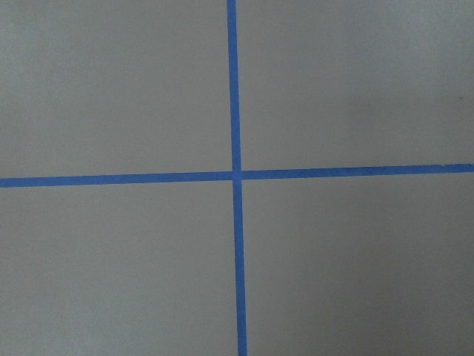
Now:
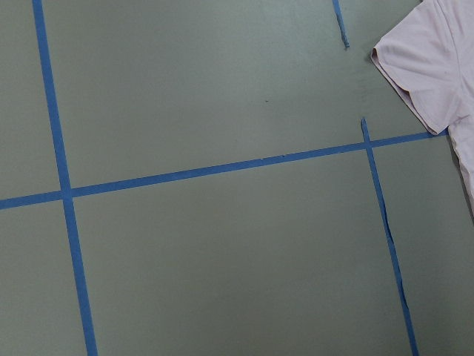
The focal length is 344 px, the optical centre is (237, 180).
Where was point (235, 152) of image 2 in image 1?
[414, 153]
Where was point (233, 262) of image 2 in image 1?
[392, 273]
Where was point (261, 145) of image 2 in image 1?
[445, 149]
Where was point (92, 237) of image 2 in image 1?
[254, 221]
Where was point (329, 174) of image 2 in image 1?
out of view
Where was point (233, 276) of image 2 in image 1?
[390, 288]
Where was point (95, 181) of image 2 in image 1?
[264, 166]
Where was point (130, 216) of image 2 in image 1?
[293, 206]
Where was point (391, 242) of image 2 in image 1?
out of view
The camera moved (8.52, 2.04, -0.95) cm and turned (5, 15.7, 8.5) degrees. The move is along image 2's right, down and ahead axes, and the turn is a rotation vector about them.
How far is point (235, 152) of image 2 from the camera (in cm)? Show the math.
Match in image 1: (414, 153)
Lens distortion: small
Corrected for the turn = (414, 153) rotated by (-5, -15.7, -8.5) degrees = (304, 167)
Parallax in x = 304 - 235 = 69 px
Pixels from centre = 304 - 237 = 67 px
Depth = (focal length * move right - pixels from centre * move ahead) / parallax = (344 * 8.52 - 67 * (-0.95)) / 69 = (2930.88 - (-63.65)) / 69 = 2994.53 / 69 = 43.4 cm
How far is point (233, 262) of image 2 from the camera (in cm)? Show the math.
Match in image 1: (392, 273)
Lens distortion: small
Corrected for the turn = (392, 273) rotated by (-5, -15.7, -8.5) degrees = (304, 281)
Parallax in x = 304 - 233 = 71 px
Pixels from centre = 304 - 237 = 67 px
Depth = (focal length * move right - pixels from centre * move ahead) / parallax = (344 * 8.52 - 67 * (-0.95)) / 71 = (2930.88 - (-63.65)) / 71 = 2994.53 / 71 = 42.2 cm
